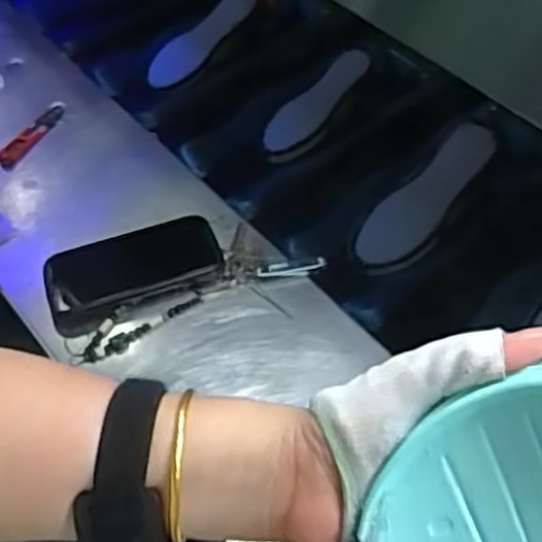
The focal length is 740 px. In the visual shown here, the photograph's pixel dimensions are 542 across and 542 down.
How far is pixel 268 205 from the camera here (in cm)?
85.0

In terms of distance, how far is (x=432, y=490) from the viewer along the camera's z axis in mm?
300

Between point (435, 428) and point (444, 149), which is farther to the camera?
point (444, 149)

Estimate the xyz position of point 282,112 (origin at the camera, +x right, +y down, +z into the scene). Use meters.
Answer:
(0.014, -0.195, 0.900)

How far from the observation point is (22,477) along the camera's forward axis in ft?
0.998

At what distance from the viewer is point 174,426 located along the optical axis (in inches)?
12.59

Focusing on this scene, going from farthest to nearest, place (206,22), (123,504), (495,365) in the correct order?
1. (206,22)
2. (123,504)
3. (495,365)

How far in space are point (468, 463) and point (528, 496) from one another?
0.074 ft

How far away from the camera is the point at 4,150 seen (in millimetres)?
807

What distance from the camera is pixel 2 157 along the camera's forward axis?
2.655ft

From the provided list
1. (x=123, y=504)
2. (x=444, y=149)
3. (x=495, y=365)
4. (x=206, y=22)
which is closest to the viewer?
(x=495, y=365)

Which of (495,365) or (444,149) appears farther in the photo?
(444,149)

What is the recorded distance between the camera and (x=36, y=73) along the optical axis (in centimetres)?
90.8

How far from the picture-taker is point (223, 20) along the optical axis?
37.29 inches

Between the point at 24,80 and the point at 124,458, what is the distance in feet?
2.346

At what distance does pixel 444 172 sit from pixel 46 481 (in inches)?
23.88

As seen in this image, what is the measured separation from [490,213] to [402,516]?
65.5 centimetres

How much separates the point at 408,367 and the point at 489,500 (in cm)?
5.5

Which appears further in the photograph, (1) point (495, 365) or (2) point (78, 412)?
(2) point (78, 412)

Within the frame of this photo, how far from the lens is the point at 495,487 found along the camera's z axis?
0.957 feet

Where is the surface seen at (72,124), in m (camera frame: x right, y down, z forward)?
(-0.233, -0.172, 0.852)

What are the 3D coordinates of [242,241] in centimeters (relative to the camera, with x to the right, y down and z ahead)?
(-2.9, -3.1, 75.6)

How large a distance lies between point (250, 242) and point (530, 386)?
50.2cm
